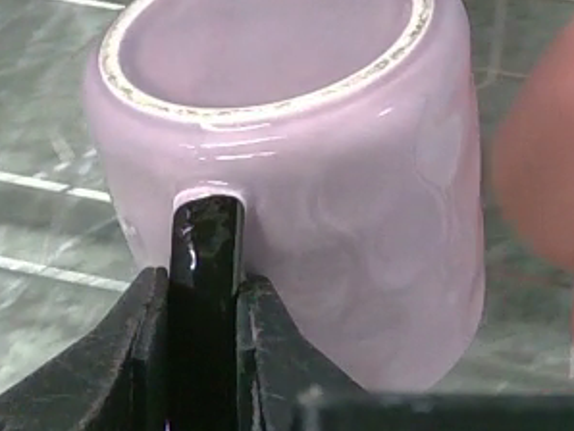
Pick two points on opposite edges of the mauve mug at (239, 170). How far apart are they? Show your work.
True span ≈ 8.2 cm
Opposite edges: (107, 175), (479, 161)
Span in pixels = √((479 − 107)² + (175 − 161)²) = 372 px
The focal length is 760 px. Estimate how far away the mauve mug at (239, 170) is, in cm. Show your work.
Distance from the camera = focal length × true span / span in pixels = 760 × 8.2 / 372 = 16.8 cm
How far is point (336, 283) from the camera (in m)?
0.159
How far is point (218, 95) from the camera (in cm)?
16.8
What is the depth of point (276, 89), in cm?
17.0
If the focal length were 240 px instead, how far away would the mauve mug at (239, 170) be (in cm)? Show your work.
Distance from the camera = focal length × true span / span in pixels = 240 × 8.2 / 372 = 5.3 cm
